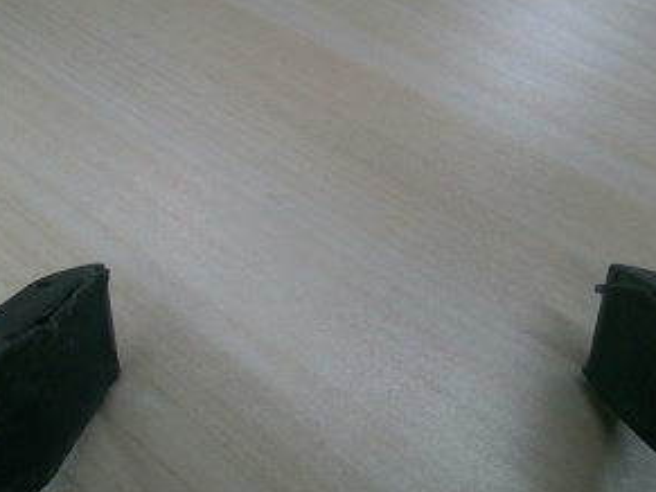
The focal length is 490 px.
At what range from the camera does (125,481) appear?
0.285 feet

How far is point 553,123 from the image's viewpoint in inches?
5.08

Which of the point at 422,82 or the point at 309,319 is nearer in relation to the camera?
the point at 309,319

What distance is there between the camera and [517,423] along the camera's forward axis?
0.095 metres

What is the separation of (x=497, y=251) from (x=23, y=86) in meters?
0.129

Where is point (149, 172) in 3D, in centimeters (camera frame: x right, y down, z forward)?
(-4.3, -1.8, 11.7)

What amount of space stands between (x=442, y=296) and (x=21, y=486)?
0.081 m

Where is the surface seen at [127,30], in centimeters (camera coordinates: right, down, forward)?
(-5.8, -6.2, 13.9)

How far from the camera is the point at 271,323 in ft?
0.333

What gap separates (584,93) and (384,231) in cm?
7.1

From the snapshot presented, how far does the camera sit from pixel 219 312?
102mm

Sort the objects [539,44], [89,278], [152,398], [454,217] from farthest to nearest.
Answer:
[539,44], [454,217], [152,398], [89,278]

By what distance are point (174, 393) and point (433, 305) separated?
5.6 centimetres

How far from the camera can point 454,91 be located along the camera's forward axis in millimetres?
133

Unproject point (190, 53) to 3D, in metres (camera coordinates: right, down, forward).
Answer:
(-0.039, -0.054, 0.136)

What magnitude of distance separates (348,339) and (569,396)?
44 millimetres

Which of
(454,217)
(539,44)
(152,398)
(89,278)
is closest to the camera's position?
(89,278)

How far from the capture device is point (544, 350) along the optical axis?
4.01 inches

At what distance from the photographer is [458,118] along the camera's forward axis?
0.422ft

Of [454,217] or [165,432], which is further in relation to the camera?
[454,217]

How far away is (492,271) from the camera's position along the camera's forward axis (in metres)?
0.109

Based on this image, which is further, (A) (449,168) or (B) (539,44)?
(B) (539,44)

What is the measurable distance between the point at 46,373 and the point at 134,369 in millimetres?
34
